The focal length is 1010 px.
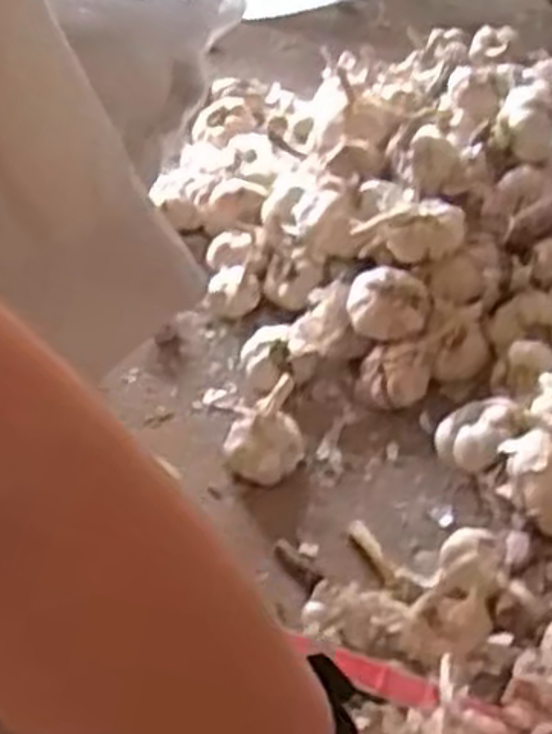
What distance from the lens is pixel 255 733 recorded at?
309mm

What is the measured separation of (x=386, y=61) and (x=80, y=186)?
70.7 cm

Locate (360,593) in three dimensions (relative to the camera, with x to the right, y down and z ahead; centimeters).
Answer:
(5.3, 13.6, 62.7)

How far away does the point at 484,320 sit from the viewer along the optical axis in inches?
29.39

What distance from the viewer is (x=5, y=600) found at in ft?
0.894

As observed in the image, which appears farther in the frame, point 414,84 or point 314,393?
point 414,84

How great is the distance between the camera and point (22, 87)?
0.389 meters

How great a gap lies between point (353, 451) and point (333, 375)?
7.3 cm

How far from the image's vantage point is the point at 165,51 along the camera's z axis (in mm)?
579

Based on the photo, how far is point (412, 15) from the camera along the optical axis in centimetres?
118.8

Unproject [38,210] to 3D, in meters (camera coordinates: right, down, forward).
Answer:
(-0.097, -0.066, 0.428)

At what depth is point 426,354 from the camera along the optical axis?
72.0 centimetres

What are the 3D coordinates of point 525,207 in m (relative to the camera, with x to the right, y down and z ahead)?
(0.188, -0.120, 0.742)

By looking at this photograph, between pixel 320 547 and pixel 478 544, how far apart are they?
0.334 ft

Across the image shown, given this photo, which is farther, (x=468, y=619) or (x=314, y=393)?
(x=314, y=393)

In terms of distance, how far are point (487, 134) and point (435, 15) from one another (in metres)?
0.472

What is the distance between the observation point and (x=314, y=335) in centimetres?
76.0

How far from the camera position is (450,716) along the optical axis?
21.23 inches

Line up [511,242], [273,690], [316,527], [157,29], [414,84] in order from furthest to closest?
[414,84] > [511,242] > [316,527] > [157,29] > [273,690]

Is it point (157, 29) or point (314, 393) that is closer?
point (157, 29)

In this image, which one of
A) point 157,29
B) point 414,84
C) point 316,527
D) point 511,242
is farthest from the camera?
point 414,84

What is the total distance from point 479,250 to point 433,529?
0.219 metres

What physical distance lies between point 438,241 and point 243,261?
0.547ft
